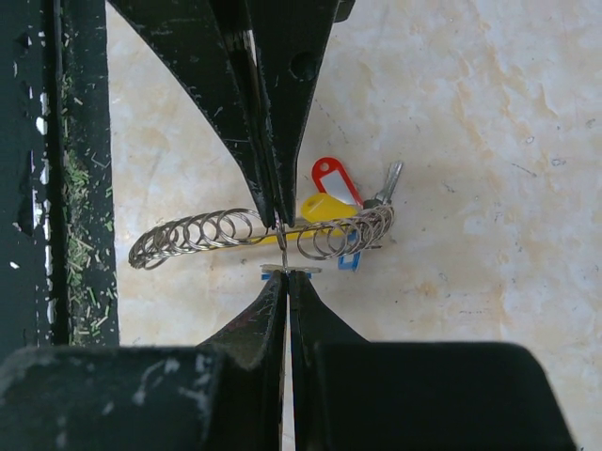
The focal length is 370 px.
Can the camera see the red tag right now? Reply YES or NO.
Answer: YES
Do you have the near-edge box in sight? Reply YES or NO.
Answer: NO
